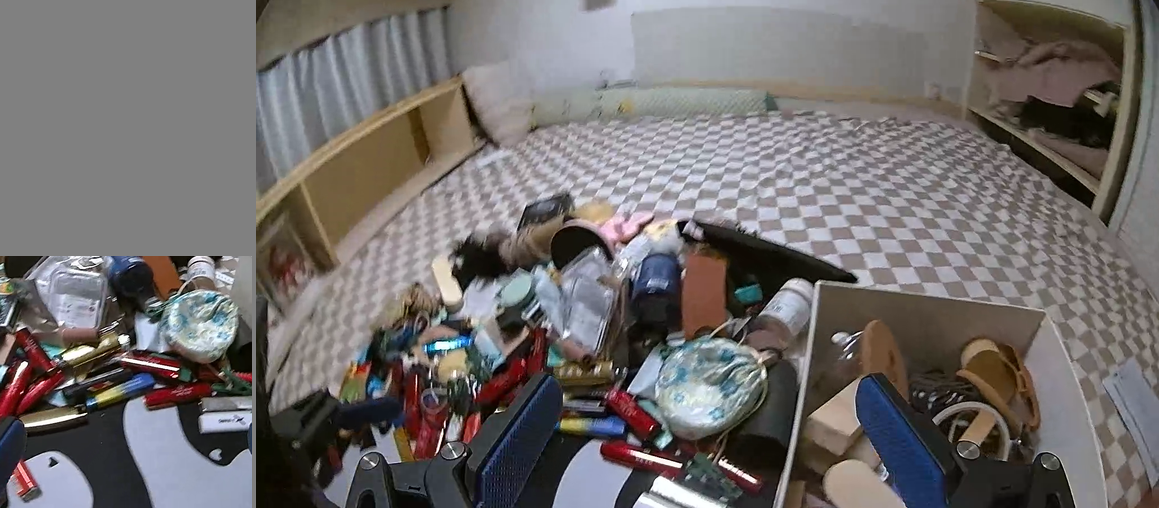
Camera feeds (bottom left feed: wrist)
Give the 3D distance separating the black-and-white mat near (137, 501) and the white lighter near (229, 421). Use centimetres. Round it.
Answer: 13 centimeters
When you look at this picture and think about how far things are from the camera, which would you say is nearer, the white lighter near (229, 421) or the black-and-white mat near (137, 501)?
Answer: the black-and-white mat
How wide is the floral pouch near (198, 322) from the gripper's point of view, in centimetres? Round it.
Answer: 9 centimeters
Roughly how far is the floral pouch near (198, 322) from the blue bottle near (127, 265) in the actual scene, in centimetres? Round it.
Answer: 11 centimeters
